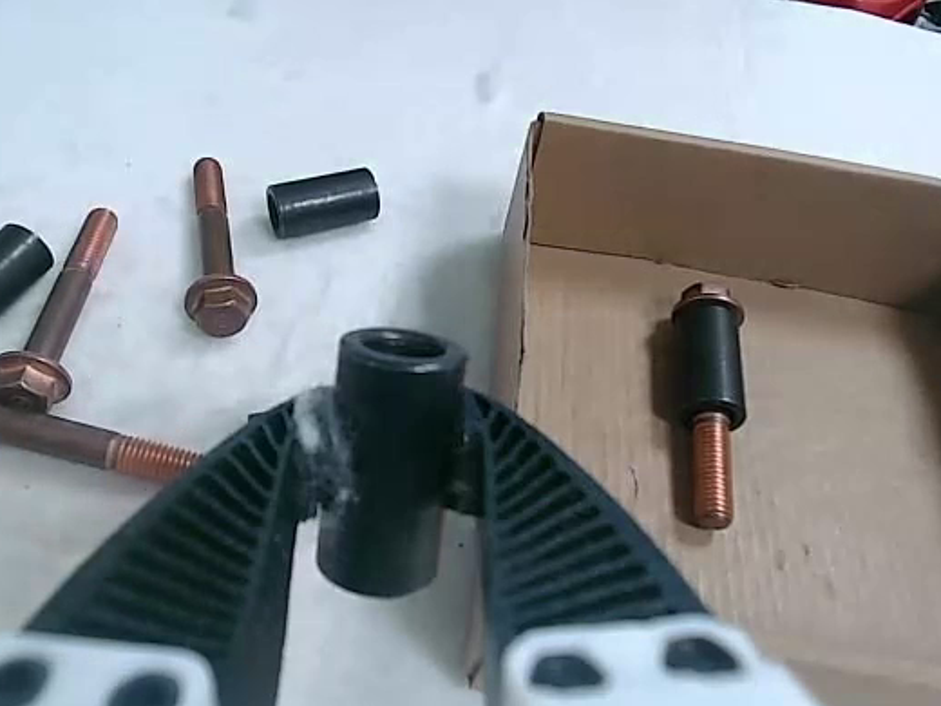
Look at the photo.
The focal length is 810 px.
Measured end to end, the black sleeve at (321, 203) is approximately 4 cm.
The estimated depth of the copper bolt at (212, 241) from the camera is 25 cm.
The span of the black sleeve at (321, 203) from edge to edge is 2 cm.
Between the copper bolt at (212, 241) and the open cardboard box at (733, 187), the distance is 16 cm.
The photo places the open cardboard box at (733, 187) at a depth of 25 cm.
